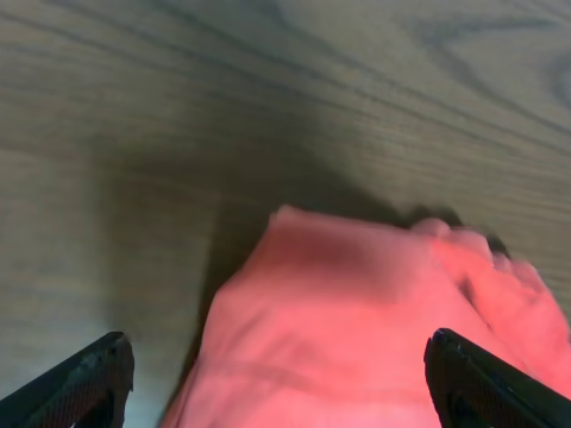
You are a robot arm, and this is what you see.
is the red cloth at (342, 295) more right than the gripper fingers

yes

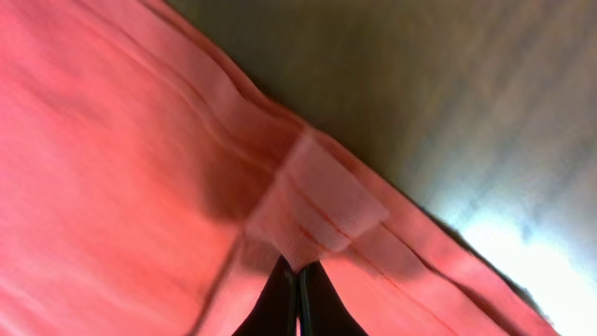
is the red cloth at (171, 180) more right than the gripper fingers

no

